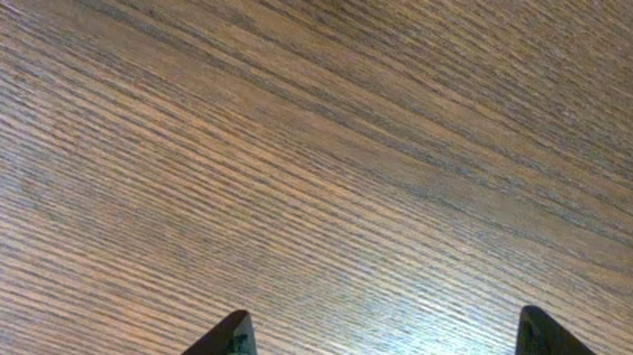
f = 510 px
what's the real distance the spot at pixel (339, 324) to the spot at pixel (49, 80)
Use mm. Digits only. 102
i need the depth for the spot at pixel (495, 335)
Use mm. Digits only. 161
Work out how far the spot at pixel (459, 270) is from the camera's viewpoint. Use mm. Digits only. 154
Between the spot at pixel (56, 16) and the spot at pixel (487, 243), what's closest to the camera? spot at pixel (56, 16)
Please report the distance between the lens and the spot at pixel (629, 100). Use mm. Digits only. 143
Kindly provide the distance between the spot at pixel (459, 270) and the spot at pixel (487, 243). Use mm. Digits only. 12
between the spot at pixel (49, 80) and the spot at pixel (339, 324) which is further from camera spot at pixel (339, 324)
